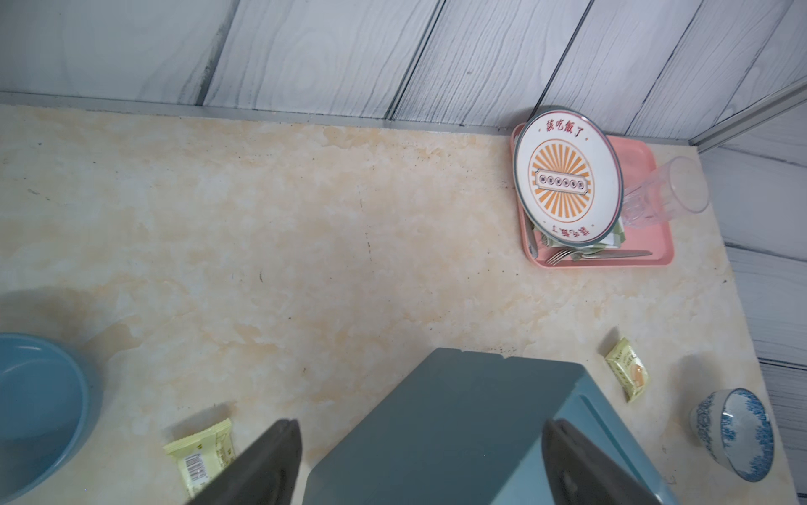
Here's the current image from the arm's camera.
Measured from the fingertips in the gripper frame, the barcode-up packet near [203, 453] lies 8 inches left, 7 inches down and 4 inches forward.
